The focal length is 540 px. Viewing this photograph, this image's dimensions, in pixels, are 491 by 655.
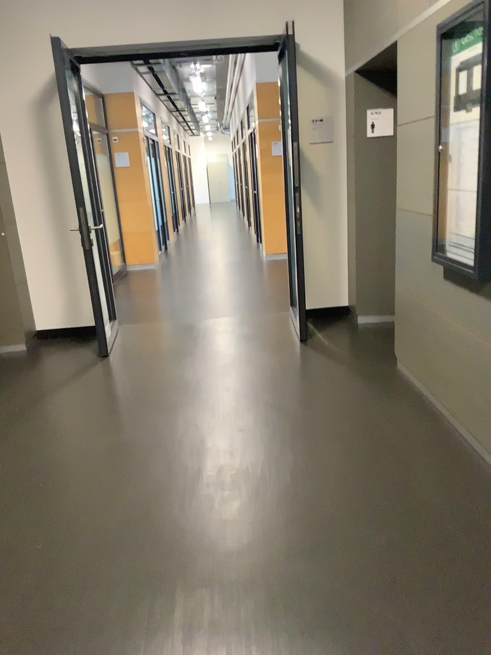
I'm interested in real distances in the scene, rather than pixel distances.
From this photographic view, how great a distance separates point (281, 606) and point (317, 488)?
71 centimetres

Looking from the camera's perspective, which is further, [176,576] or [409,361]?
[409,361]

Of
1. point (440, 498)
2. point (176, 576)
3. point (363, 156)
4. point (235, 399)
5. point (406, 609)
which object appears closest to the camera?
point (406, 609)

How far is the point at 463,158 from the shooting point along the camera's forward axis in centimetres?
245

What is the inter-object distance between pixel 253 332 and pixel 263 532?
2709 millimetres

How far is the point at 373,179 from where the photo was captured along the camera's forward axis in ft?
14.9

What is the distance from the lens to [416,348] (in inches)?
131

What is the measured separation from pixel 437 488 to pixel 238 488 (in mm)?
892

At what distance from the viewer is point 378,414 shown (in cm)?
314

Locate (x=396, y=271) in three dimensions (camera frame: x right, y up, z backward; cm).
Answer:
(101, 37, -368)

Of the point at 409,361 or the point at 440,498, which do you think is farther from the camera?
the point at 409,361

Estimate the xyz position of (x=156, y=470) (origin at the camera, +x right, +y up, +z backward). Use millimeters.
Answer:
(-450, -722, -2709)

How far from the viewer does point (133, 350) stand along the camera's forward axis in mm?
4605

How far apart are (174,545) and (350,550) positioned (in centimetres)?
69

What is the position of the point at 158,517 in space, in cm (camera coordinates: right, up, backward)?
(-38, -82, -235)

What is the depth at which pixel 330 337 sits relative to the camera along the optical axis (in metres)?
4.55

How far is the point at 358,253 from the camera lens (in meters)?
4.79

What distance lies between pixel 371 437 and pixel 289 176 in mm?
2172

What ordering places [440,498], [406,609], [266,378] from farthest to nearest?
[266,378] > [440,498] > [406,609]

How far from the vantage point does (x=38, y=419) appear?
3.39 meters

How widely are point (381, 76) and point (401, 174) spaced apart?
1330 millimetres

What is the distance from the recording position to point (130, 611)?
1840 mm

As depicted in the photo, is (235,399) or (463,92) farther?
(235,399)
